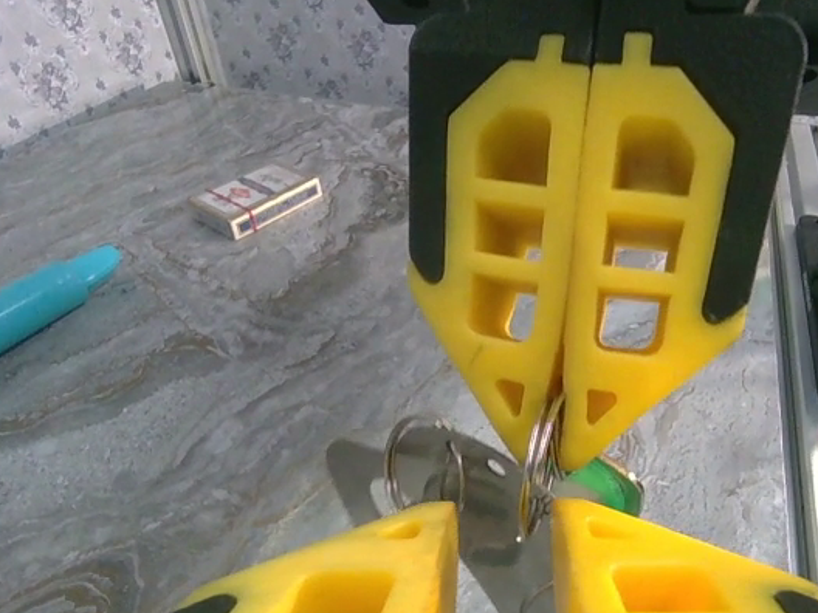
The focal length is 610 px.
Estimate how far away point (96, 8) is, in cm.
67.7
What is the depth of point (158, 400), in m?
0.344
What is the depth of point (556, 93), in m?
0.084
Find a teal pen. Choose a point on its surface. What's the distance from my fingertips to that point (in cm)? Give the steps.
Where the fingertips would meet: pixel (501, 534), depth: about 9.3 cm
Teal pen: pixel (48, 293), depth: about 38.3 cm
Ahead = object depth - fingertip depth = 38.3 - 9.3 = 29.0 cm
Right of the fingertips: about -28.4 cm
Down from the fingertips: about -4.3 cm
Straight-line distance = sqrt(ahead^2 + right^2 + down^2) = sqrt(29.0^2 + (-28.4)^2 + (-4.3)^2) = 40.8 cm
